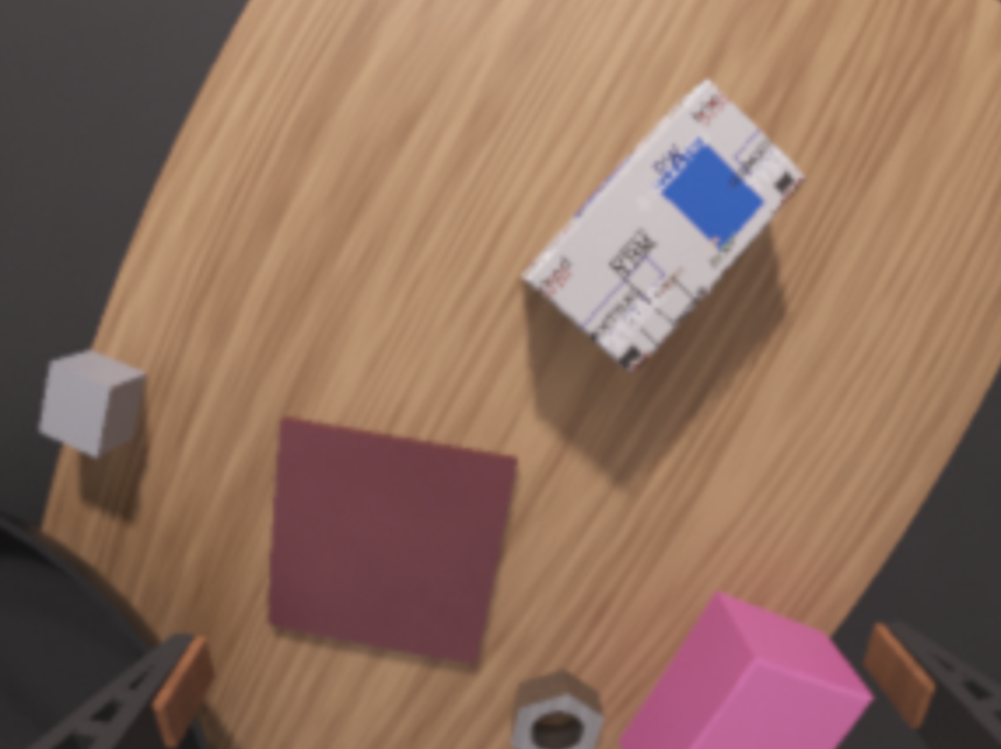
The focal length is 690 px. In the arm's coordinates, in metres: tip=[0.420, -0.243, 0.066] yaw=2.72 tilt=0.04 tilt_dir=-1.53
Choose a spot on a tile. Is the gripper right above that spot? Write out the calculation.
Tile: at (386, 537)
Where the gripper would land: (530, 480)
Offset right in the image ≈ -0.040 m
Offset up in the image ≈ -0.014 m
Image right, in the arm's axes = (cos(yaw), sin(yaw)) = (cos(2.72), sin(2.72)) = (-0.912, 0.409)
Image up, in the arm's axes = (-sin(yaw), cos(yaw)) = (-0.409, -0.912)
Move = offset right · image right + offset up · image up = -0.040 · (-0.912, 0.409) + (-0.014) · (-0.409, -0.912) = (0.042, -0.004) m
New position = tip + move = (0.420, -0.243) + (0.042, -0.004) = (0.462, -0.247) m
Distance to move = √(0.042² + (-0.004)²) = 0.042 m
Lined up (within 0.02 m)? 0.042 ≥ 0.02, so no
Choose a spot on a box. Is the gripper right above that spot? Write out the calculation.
Box: at (666, 225)
Where the gripper would land: (530, 480)
Offset right in the image ≈ 0.028 m
Offset up in the image ≈ 0.069 m
Image right, in the arm's axes = (cos(yaw), sin(yaw)) = (cos(2.72), sin(2.72)) = (-0.912, 0.409)
Image up, in the arm's axes = (-sin(yaw), cos(yaw)) = (-0.409, -0.912)
Move = offset right · image right + offset up · image up = 0.028 · (-0.912, 0.409) + 0.069 · (-0.409, -0.912) = (-0.054, -0.051) m
New position = tip + move = (0.420, -0.243) + (-0.054, -0.051) = (0.366, -0.294) m
Distance to move = √((-0.054)² + (-0.051)²) = 0.074 m
Lined up (within 0.02 m)? 0.074 ≥ 0.02, so no
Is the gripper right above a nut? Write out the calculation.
Nut: at (565, 733)
Where the gripper would land: (530, 480)
Offset right in the image ≈ 0.013 m
Offset up in the image ≈ -0.083 m
Image right, in the arm's axes = (cos(yaw), sin(yaw)) = (cos(2.72), sin(2.72)) = (-0.912, 0.409)
Image up, in the arm's axes = (-sin(yaw), cos(yaw)) = (-0.409, -0.912)
Move = offset right · image right + offset up · image up = 0.013 · (-0.912, 0.409) + (-0.083) · (-0.409, -0.912) = (0.022, 0.081) m
New position = tip + move = (0.420, -0.243) + (0.022, 0.081) = (0.442, -0.162) m
Distance to move = √(0.022² + 0.081²) = 0.084 m
Lined up (within 0.02 m)? 0.084 ≥ 0.02, so no
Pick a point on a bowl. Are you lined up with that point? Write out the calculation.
Bowl: at (8, 663)
Where the gripper would land: (530, 480)
Offset right in the image ≈ -0.193 m
Offset up in the image ≈ -0.076 m
Image right, in the arm's axes = (cos(yaw), sin(yaw)) = (cos(2.72), sin(2.72)) = (-0.912, 0.409)
Image up, in the arm's axes = (-sin(yaw), cos(yaw)) = (-0.409, -0.912)
Move = offset right · image right + offset up · image up = -0.193 · (-0.912, 0.409) + (-0.076) · (-0.409, -0.912) = (0.207, -0.010) m
New position = tip + move = (0.420, -0.243) + (0.207, -0.010) = (0.627, -0.253) m
Distance to move = √(0.207² + (-0.010)²) = 0.207 m
Lined up (within 0.02 m)? 0.207 ≥ 0.02, so no
